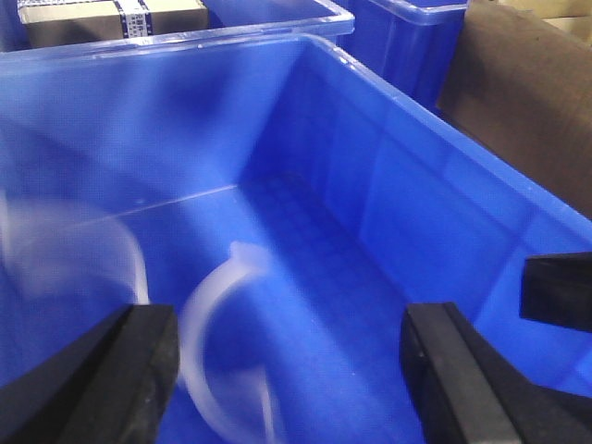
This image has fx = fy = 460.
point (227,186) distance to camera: 504 mm
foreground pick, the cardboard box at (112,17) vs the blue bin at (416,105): the blue bin
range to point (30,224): 409 mm
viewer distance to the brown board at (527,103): 507 mm
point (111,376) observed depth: 85 mm
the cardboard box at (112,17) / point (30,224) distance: 258 mm
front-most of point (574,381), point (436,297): point (574,381)
